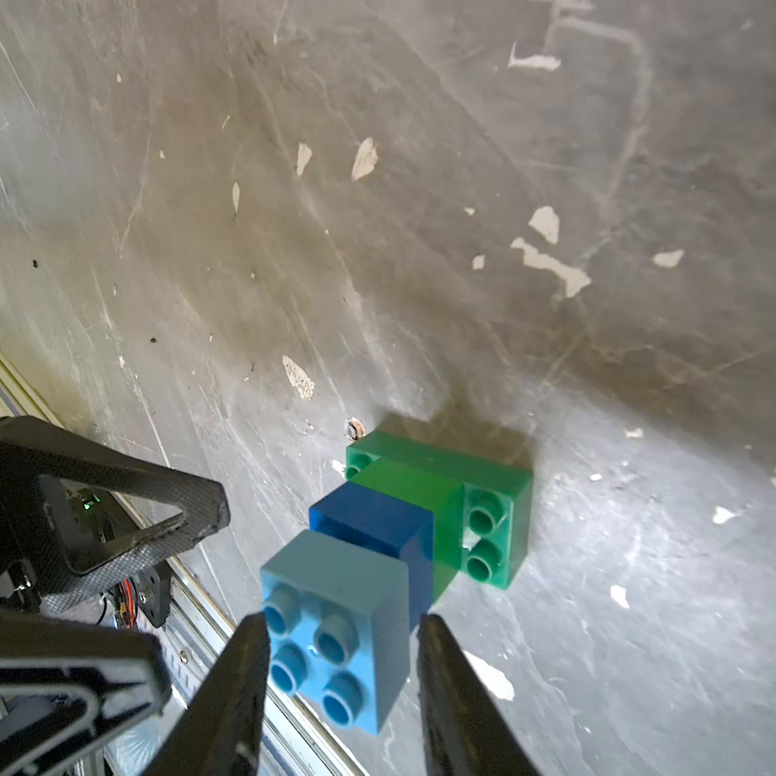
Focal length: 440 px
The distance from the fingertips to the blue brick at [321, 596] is 10 millimetres.
